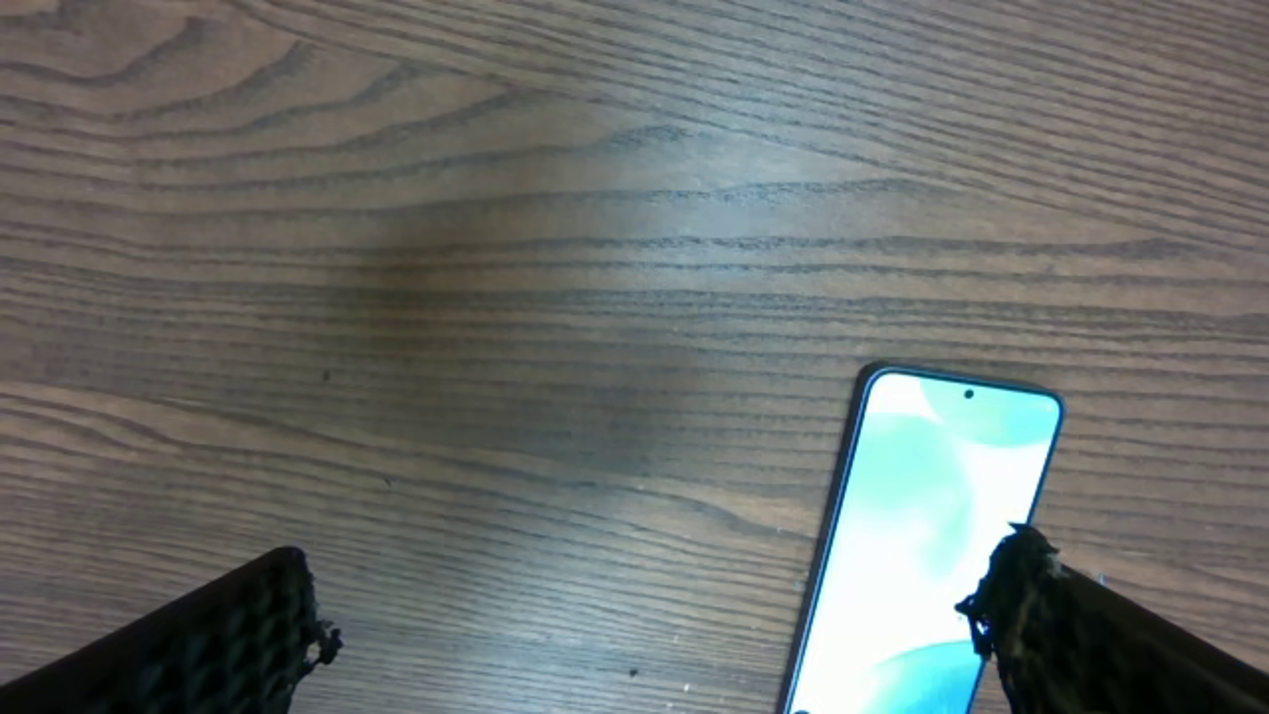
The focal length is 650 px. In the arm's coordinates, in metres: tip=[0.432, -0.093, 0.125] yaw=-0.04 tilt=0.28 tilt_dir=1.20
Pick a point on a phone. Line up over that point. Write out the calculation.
Phone: at (948, 443)
Spot straight below the gripper: (598, 383)
Offset right in the image ≈ 0.125 m
Offset up in the image ≈ -0.021 m
Image right, in the arm's axes = (cos(yaw), sin(yaw)) = (cos(-0.04), sin(-0.04)) = (0.999, -0.040)
Image up, in the arm's axes = (-sin(yaw), cos(yaw)) = (0.040, 0.999)
Move = offset right * image right + offset up * image up = 0.125 * (0.999, -0.040) + (-0.021) * (0.040, 0.999) = (0.124, -0.026) m
New position = tip + move = (0.432, -0.093) + (0.124, -0.026) = (0.556, -0.119) m
Length of the move = sqrt(0.124^2 + (-0.026)^2) = 0.127 m
Lined up already (within 0.02 m)? 0.127 >= 0.02, so no
